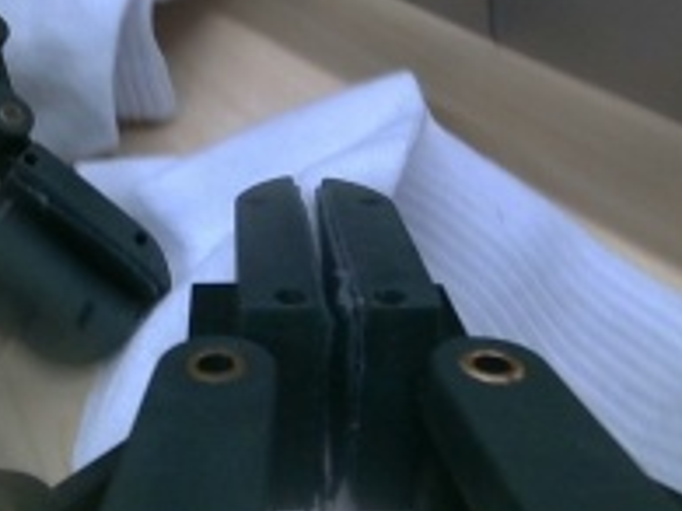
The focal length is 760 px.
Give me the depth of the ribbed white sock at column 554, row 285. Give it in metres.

0.144

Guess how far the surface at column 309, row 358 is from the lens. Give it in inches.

3.0

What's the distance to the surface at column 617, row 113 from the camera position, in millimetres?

181

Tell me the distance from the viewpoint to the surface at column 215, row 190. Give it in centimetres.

17.1

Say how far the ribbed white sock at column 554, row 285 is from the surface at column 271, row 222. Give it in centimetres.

6.9

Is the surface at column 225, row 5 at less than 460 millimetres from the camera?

yes

